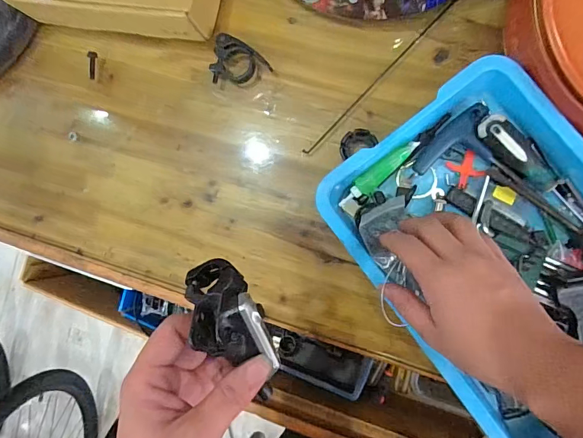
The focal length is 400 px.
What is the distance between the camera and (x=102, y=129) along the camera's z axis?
474 millimetres

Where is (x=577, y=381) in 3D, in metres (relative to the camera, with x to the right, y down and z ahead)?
(0.171, 0.097, 0.237)

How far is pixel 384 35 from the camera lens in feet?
1.437

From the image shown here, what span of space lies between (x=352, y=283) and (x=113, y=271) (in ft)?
0.954

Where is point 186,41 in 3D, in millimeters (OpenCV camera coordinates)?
(-122, -206, 462)

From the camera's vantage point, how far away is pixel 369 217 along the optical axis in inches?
14.47

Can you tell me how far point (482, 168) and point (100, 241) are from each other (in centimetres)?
42.8

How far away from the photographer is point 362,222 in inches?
14.23

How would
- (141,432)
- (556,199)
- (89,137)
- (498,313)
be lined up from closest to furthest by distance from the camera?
(141,432) < (498,313) < (556,199) < (89,137)

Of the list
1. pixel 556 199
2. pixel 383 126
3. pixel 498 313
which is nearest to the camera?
pixel 498 313

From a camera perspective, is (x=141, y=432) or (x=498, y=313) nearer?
(x=141, y=432)

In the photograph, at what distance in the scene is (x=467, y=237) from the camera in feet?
1.011

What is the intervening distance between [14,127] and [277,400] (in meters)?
0.466

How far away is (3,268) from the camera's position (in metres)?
1.446

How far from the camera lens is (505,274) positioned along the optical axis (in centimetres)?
28.5

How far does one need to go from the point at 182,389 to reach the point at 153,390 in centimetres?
2.8

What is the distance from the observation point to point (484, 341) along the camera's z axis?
0.263 m

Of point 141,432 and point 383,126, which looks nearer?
point 141,432

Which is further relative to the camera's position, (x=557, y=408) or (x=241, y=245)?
(x=241, y=245)

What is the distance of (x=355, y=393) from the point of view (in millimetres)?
464

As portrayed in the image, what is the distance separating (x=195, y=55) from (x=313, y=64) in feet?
0.456

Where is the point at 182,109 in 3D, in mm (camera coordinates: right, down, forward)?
(-128, -128, 463)

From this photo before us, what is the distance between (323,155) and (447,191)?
0.132m
